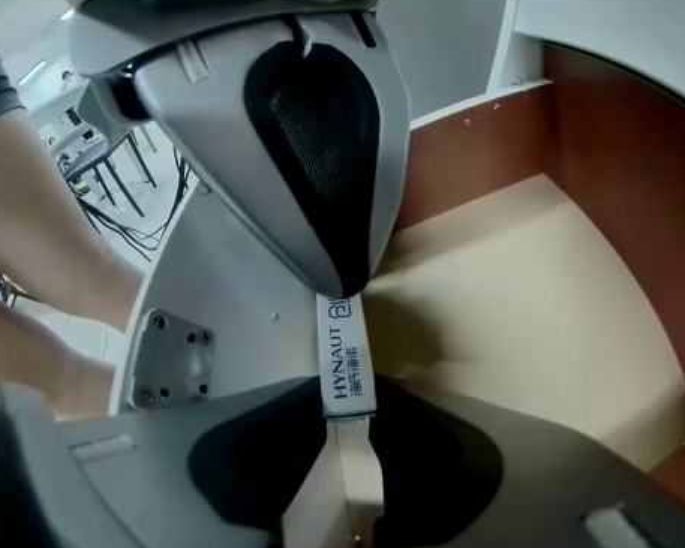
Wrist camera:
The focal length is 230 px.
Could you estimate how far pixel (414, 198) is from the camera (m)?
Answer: Depth: 0.198 meters.
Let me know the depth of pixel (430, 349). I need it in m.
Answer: It's roughly 0.170 meters from the lens.
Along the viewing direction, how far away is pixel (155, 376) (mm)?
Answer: That's 71 millimeters.
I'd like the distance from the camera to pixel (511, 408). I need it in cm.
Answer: Depth: 12.1 centimeters.
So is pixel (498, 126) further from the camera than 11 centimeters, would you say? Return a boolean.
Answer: True
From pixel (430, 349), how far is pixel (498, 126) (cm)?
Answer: I get 19.3 centimeters.
